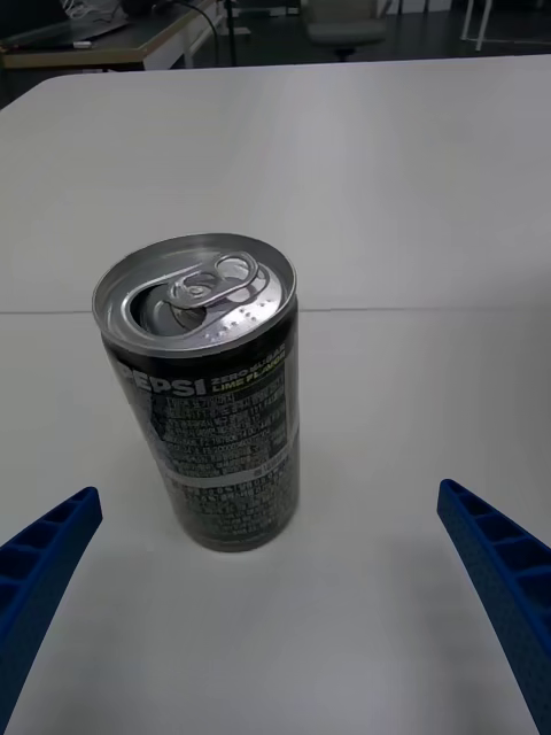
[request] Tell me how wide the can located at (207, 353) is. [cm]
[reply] About 4.8cm
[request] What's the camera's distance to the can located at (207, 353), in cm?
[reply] About 10.3cm
